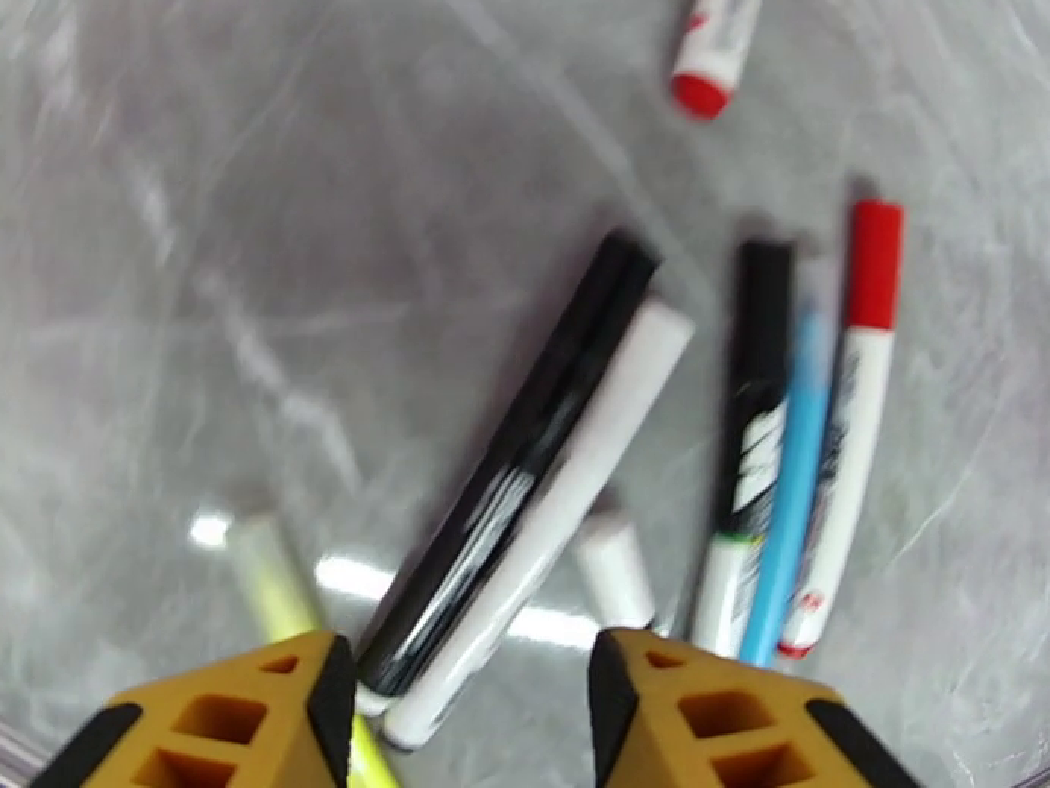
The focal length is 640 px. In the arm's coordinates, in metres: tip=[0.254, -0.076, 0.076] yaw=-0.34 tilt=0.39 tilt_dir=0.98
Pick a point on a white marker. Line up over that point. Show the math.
White marker: at (645, 360)
Where the gripper would land: (462, 518)
Offset right in the image ≈ 0.044 m
Offset up in the image ≈ 0.038 m
Image right, in the arm's axes = (cos(yaw), sin(yaw)) = (cos(-0.34), sin(-0.34)) = (0.943, -0.333)
Image up, in the arm's axes = (-sin(yaw), cos(yaw)) = (0.333, 0.943)
Move = offset right × image right + offset up × image up = 0.044 × (0.943, -0.333) + 0.038 × (0.333, 0.943) = (0.054, 0.021) m
New position = tip + move = (0.254, -0.076) + (0.054, 0.021) = (0.308, -0.055) m
Distance to move = √(0.054² + 0.021²) = 0.058 m
Lined up already (within 0.02 m)? 0.058 ≥ 0.02, so no
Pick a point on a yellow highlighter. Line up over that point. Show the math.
Yellow highlighter: at (278, 597)
Where the gripper would land: (462, 518)
Offset right in the image ≈ -0.050 m
Offset up in the image ≈ -0.027 m
Image right, in the arm's axes = (cos(yaw), sin(yaw)) = (cos(-0.34), sin(-0.34)) = (0.943, -0.333)
Image up, in the arm's axes = (-sin(yaw), cos(yaw)) = (0.333, 0.943)
Move = offset right × image right + offset up × image up = -0.050 × (0.943, -0.333) + (-0.027) × (0.333, 0.943) = (-0.056, -0.009) m
New position = tip + move = (0.254, -0.076) + (-0.056, -0.009) = (0.198, -0.085) m
Distance to move = √((-0.056)² + (-0.009)²) = 0.057 m
Lined up already (within 0.02 m)? 0.057 ≥ 0.02, so no
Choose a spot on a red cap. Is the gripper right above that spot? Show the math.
Red cap: at (873, 299)
Where the gripper would land: (462, 518)
Offset right in the image ≈ 0.118 m
Offset up in the image ≈ 0.053 m
Image right, in the arm's axes = (cos(yaw), sin(yaw)) = (cos(-0.34), sin(-0.34)) = (0.943, -0.333)
Image up, in the arm's axes = (-sin(yaw), cos(yaw)) = (0.333, 0.943)
Move = offset right × image right + offset up × image up = 0.118 × (0.943, -0.333) + 0.053 × (0.333, 0.943) = (0.129, 0.011) m
New position = tip + move = (0.254, -0.076) + (0.129, 0.011) = (0.383, -0.065) m
Distance to move = √(0.129² + 0.011²) = 0.129 m
Lined up (within 0.02 m)? 0.129 ≥ 0.02, so no
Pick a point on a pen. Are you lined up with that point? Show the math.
Pen: at (868, 337)
Where the gripper would land: (462, 518)
Offset right in the image ≈ 0.115 m
Offset up in the image ≈ 0.043 m
Image right, in the arm's axes = (cos(yaw), sin(yaw)) = (cos(-0.34), sin(-0.34)) = (0.943, -0.333)
Image up, in the arm's axes = (-sin(yaw), cos(yaw)) = (0.333, 0.943)
Move = offset right × image right + offset up × image up = 0.115 × (0.943, -0.333) + 0.043 × (0.333, 0.943) = (0.123, 0.002) m
New position = tip + move = (0.254, -0.076) + (0.123, 0.002) = (0.377, -0.074) m
Distance to move = √(0.123² + 0.002²) = 0.123 m
Lined up (within 0.02 m)? 0.123 ≥ 0.02, so no
